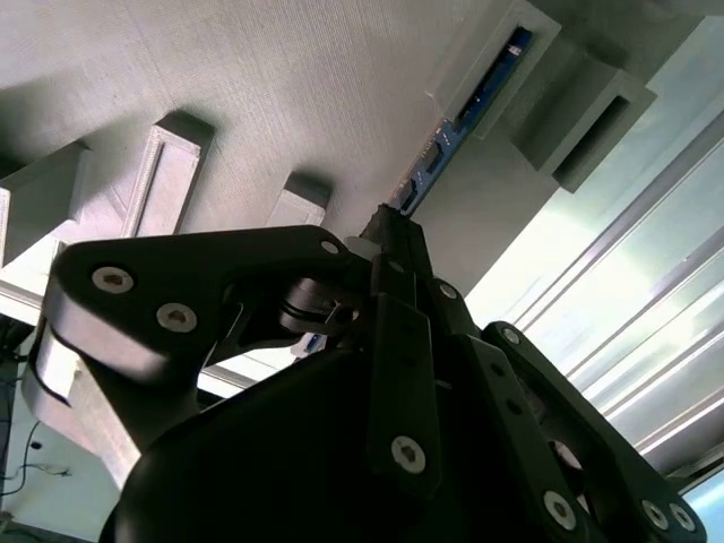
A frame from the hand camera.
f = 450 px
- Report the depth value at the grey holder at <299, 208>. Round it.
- Roughly 16 cm.
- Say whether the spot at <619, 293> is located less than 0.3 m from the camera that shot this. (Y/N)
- Y.
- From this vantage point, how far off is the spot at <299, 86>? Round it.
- Roughly 15 cm.
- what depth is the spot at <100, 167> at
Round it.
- Roughly 17 cm.
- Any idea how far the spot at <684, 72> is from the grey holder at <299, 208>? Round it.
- Roughly 14 cm.
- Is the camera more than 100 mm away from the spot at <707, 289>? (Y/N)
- Y.
